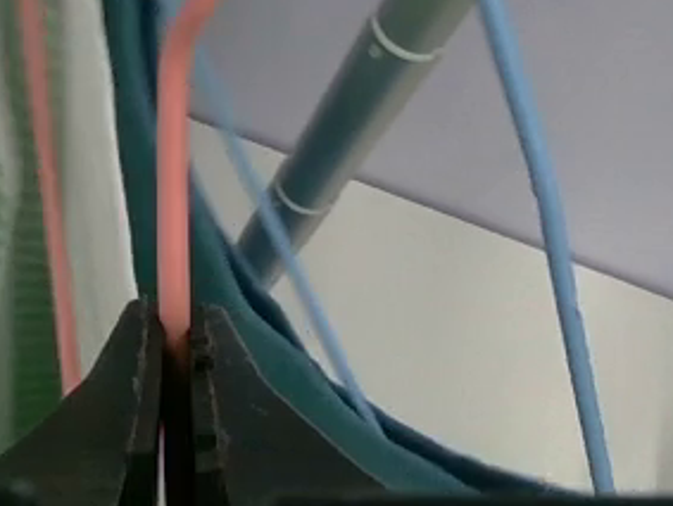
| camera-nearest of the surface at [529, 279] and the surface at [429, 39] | The surface at [429, 39]. |
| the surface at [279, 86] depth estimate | 57.5cm. |
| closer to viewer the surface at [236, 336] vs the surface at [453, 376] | The surface at [236, 336]. |
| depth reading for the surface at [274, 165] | 63.1cm. |
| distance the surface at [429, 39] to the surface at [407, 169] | 38.8cm. |
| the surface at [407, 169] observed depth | 62.5cm. |
